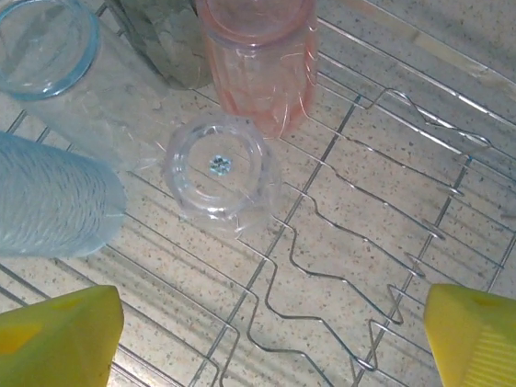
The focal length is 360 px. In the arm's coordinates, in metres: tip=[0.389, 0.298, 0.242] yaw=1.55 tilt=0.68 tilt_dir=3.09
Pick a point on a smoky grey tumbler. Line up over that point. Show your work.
Smoky grey tumbler: pixel (151, 1)
Where the gripper would land: (265, 266)
Gap right in the picture ≈ -0.065 m
Gap up in the picture ≈ 0.150 m
Picture right, in the arm's axes = (cos(yaw), sin(yaw)) = (cos(1.55), sin(1.55)) = (0.021, 1.000)
Picture up, in the arm's axes = (-sin(yaw), cos(yaw)) = (-1.000, 0.021)
Move = gap right × picture right + gap up × picture up = -0.065 × (0.021, 1.000) + 0.150 × (-1.000, 0.021) = (-0.151, -0.062) m
New position = tip + move = (0.389, 0.298) + (-0.151, -0.062) = (0.238, 0.236) m
Length of the move = √((-0.151)² + (-0.062)²) = 0.163 m
Already lined up (within 0.02 m)? 0.163 ≥ 0.02, so no
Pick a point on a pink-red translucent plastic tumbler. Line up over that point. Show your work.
Pink-red translucent plastic tumbler: pixel (258, 33)
Where the gripper would land: (265, 266)
Gap right in the picture ≈ -0.004 m
Gap up in the picture ≈ 0.116 m
Picture right, in the arm's axes = (cos(yaw), sin(yaw)) = (cos(1.55), sin(1.55)) = (0.021, 1.000)
Picture up, in the arm's axes = (-sin(yaw), cos(yaw)) = (-1.000, 0.021)
Move = gap right × picture right + gap up × picture up = -0.004 × (0.021, 1.000) + 0.116 × (-1.000, 0.021) = (-0.116, -0.002) m
New position = tip + move = (0.389, 0.298) + (-0.116, -0.002) = (0.273, 0.296) m
Length of the move = √((-0.116)² + (-0.002)²) = 0.116 m
Already lined up (within 0.02 m)? 0.116 ≥ 0.02, so no
